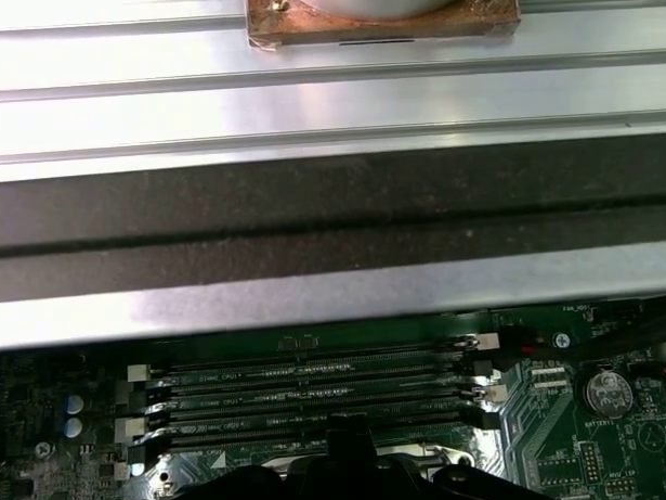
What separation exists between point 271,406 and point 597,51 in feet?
0.884

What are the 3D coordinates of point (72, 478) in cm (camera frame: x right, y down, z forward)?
(-10.9, 9.5, 17.4)

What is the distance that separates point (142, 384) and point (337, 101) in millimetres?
176

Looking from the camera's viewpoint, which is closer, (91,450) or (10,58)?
(91,450)

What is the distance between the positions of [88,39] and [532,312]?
28.2 cm

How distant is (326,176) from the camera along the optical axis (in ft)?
0.156

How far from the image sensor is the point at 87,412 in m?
0.180

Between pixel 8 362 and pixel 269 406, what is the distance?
4.60 inches

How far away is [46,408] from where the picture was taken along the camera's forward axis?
0.592 feet

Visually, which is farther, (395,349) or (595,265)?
(395,349)

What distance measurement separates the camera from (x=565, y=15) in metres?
0.258

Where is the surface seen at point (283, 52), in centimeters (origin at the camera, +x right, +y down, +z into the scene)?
(-2.9, -11.4, 24.8)

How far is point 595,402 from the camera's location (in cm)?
18.2

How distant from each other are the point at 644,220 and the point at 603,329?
17.5cm

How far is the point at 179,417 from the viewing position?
178mm

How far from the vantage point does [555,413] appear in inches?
7.30

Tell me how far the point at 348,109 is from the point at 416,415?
0.165 meters

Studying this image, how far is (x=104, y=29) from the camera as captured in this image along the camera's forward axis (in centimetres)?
24.8

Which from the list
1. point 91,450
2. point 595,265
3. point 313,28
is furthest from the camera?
point 313,28

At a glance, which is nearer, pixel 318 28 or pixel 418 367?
pixel 418 367

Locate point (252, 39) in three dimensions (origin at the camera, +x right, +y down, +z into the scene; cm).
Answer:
(-4.6, -12.0, 24.4)

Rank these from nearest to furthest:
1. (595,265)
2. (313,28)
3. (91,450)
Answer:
(595,265)
(91,450)
(313,28)

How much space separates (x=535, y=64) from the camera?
0.825 feet
